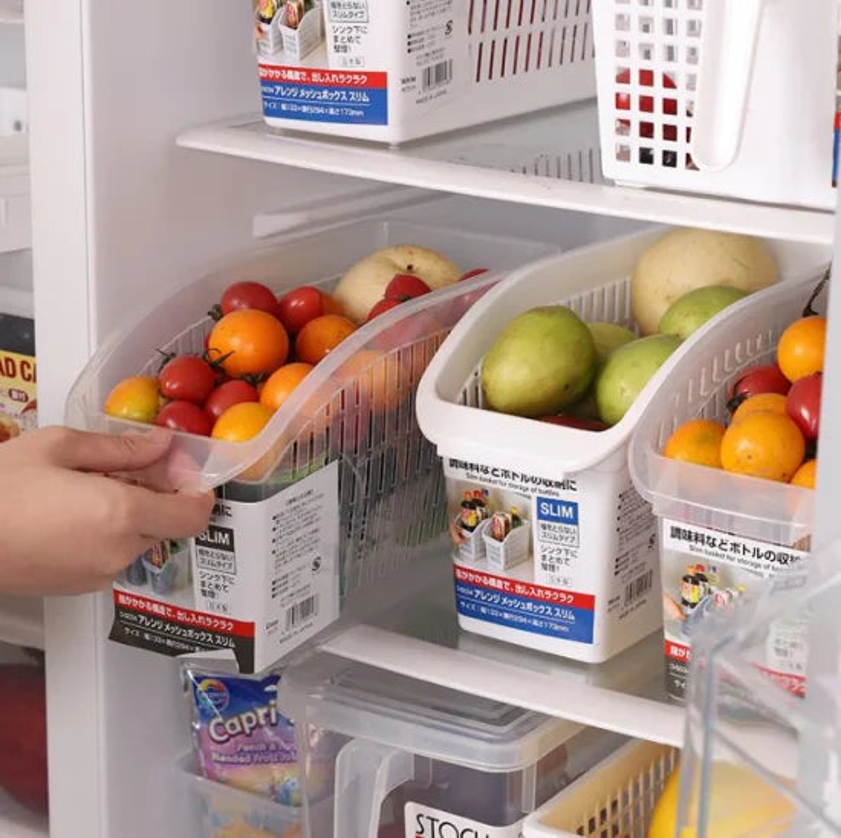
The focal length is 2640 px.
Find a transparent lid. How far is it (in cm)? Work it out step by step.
Position in the image: (418, 714)
Edges: (283, 684), (568, 739)
Size in the image = √((568 − 283)² + (739 − 684)²) = 290 px
Physical size ≈ 17.6 cm
Distance = focal length × physical size ÷ size in the image = 2640 × 17.6 ÷ 290 = 160.2 cm
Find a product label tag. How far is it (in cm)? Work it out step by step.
Position in the image: (722, 586)
Edges: (662, 520), (805, 690)
Size in the image = √((805 − 662)² + (690 − 520)²) = 222 px
Physical size ≈ 12.3 cm
Distance = focal length × physical size ÷ size in the image = 2640 × 12.3 ÷ 222 = 146.3 cm
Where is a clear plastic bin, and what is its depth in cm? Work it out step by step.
Position in the image: (324, 380)
Edges: (77, 425), (549, 246)
Size in the image = √((549 − 77)² + (425 − 246)²) = 505 px
Physical size ≈ 30.9 cm
Distance = focal length × physical size ÷ size in the image = 2640 × 30.9 ÷ 505 = 161.5 cm
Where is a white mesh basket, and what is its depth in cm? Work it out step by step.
Position in the image: (609, 797)
Edges: (523, 837), (676, 759)
Size in the image = √((676 − 523)² + (837 − 759)²) = 172 px
Physical size ≈ 10.4 cm
Distance = focal length × physical size ÷ size in the image = 2640 × 10.4 ÷ 172 = 159.6 cm
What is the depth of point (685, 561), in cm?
148.2
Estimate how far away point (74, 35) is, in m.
1.57
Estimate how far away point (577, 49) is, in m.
1.75
